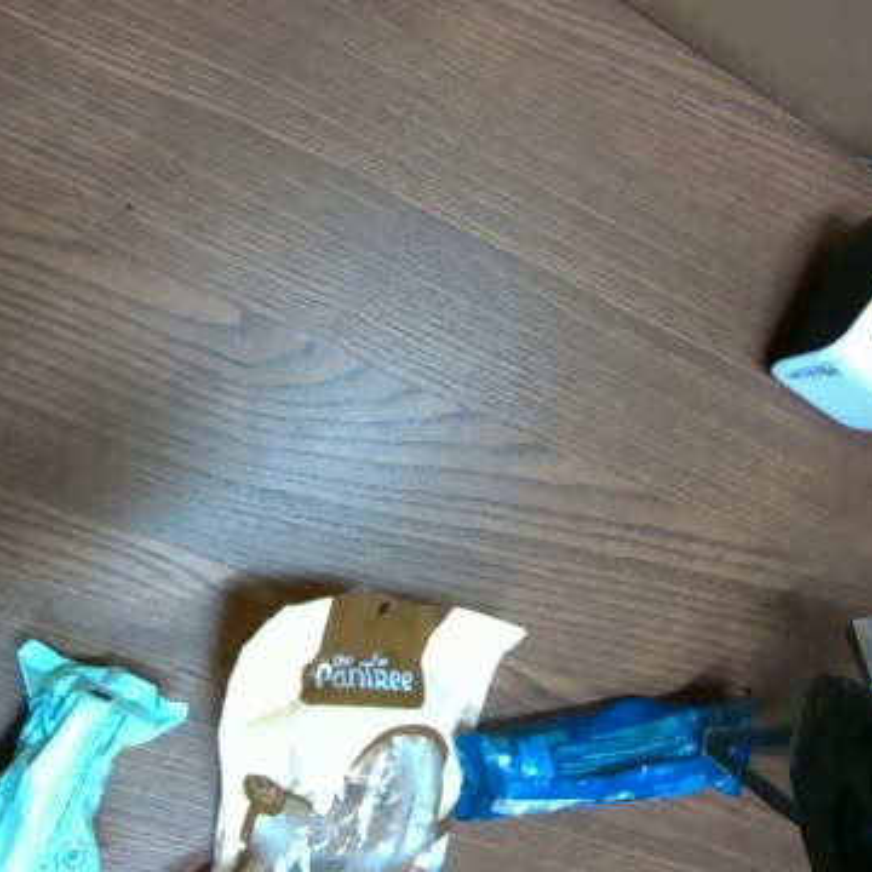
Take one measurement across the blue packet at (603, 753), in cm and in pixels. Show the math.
Actual span ≈ 4.8 cm
Opposite edges: (599, 710), (608, 801)
Apparent span = √((608 - 599)² + (801 - 710)²) = 91 px
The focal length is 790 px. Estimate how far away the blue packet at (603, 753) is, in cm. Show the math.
Depth = focal length · actual span / apparent span = 790 · 4.8 / 91 = 41.7 cm
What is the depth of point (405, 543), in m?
0.426
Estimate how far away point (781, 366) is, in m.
0.476
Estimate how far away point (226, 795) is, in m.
0.389
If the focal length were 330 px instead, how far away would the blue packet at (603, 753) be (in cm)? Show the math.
Depth = focal length · actual span / apparent span = 330 · 4.8 / 91 = 17.4 cm
